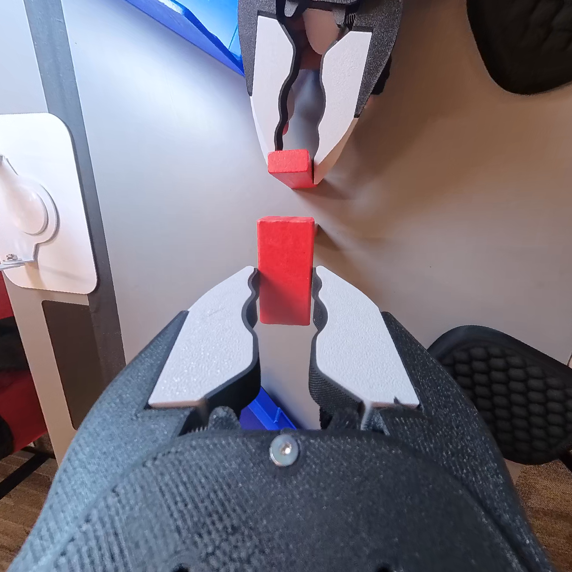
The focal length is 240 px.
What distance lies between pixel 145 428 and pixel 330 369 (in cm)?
4.9

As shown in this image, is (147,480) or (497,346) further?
(497,346)

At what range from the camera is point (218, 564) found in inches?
1.44

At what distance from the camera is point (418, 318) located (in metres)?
0.275

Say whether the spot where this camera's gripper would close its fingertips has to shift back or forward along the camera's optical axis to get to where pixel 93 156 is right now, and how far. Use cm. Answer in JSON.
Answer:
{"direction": "forward", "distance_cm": 15.0}

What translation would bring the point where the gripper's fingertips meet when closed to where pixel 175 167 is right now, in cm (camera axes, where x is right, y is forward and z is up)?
(-12.9, 13.6, 12.9)

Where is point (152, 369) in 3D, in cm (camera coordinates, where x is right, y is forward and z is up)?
(-3.9, 7.1, -2.5)

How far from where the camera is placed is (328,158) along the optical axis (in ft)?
0.606

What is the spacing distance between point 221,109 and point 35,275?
0.364 metres

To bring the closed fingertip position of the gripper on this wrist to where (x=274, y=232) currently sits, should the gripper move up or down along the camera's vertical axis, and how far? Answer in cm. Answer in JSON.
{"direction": "up", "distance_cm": 1.9}

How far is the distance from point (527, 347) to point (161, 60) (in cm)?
48.7

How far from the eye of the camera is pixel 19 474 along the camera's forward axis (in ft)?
5.431

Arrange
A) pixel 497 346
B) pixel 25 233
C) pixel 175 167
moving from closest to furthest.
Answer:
pixel 497 346 < pixel 175 167 < pixel 25 233

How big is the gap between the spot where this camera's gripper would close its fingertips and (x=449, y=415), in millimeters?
103

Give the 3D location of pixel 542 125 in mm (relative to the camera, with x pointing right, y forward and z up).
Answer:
(224, 209, 140)

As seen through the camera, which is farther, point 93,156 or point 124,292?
point 124,292

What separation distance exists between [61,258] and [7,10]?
277 millimetres

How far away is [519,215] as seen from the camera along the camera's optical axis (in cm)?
23.0

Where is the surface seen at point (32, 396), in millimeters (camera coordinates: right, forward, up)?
(-1541, 1458, -669)

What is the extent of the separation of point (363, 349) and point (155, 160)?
31.9 centimetres

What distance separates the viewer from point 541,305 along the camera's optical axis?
247 mm

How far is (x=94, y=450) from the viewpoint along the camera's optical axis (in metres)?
0.053

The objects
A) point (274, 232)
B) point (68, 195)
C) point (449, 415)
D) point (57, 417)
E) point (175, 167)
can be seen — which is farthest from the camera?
point (57, 417)

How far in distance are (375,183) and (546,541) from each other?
2076 mm

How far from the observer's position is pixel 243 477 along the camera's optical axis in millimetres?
46

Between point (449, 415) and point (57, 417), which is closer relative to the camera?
point (449, 415)

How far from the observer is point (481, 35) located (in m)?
0.197
